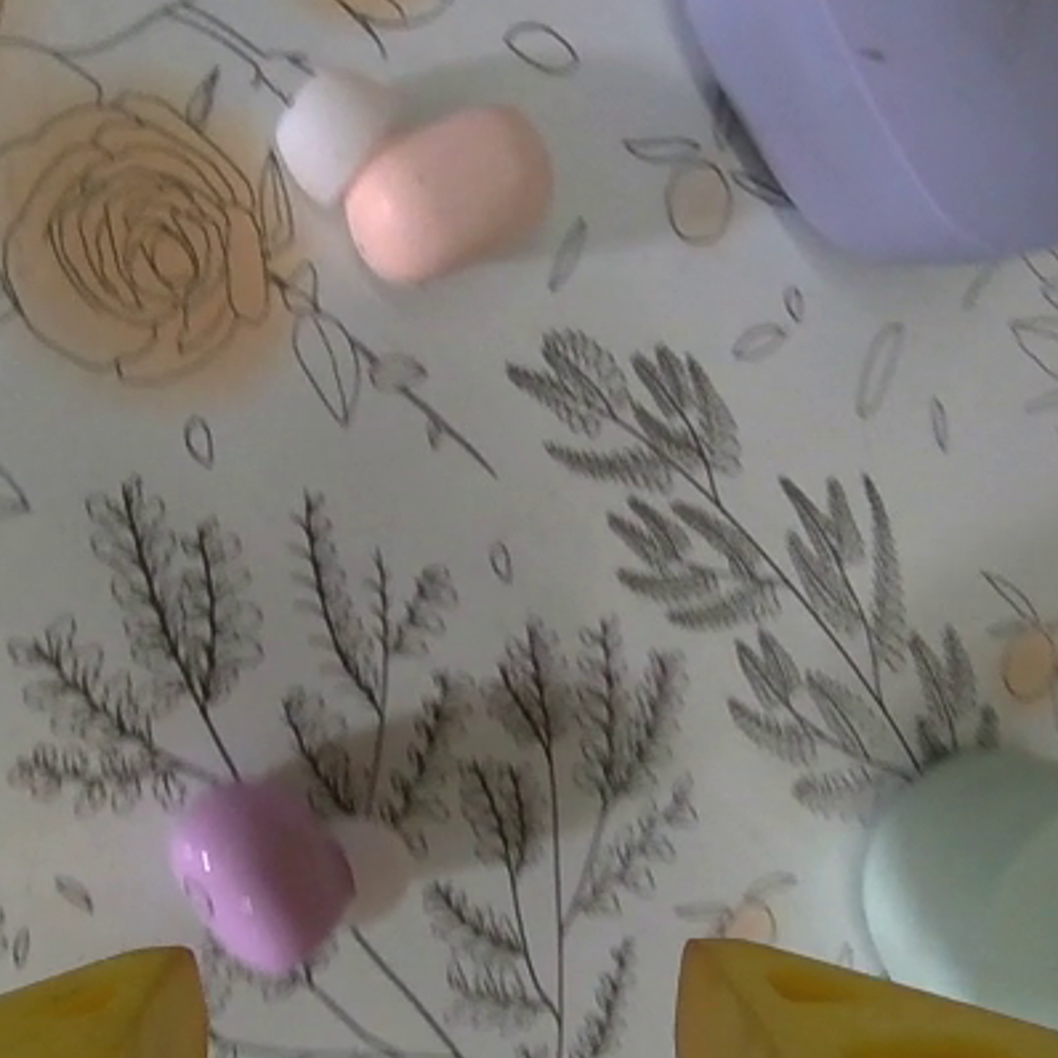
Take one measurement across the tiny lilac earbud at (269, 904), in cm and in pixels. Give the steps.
True span ≈ 1.8 cm
Endpoints: (247, 964), (308, 805)
Span in the image = √((308 − 247)² + (964 − 805)²) = 170 px
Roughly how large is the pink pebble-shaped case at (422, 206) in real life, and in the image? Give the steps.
True span ≈ 2.1 cm
Endpoints: (352, 238), (546, 152)
Span in the image = √((546 − 352)² + (238 − 152)²) = 212 px
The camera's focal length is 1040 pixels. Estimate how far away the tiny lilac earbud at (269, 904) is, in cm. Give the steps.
Depth = focal length × true span / span in the image = 1040 × 1.8 / 170 = 11.0 cm
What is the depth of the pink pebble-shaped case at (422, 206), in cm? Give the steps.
Depth = focal length × true span / span in the image = 1040 × 2.1 / 212 = 10.3 cm
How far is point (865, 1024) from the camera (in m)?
0.073
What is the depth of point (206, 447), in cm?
10.9
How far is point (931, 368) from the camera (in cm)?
14.0
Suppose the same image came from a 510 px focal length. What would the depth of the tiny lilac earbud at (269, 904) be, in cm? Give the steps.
Depth = focal length × true span / span in the image = 510 × 1.8 / 170 = 5.4 cm
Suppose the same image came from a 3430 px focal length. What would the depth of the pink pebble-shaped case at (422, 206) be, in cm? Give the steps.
Depth = focal length × true span / span in the image = 3430 × 2.1 / 212 = 34.0 cm
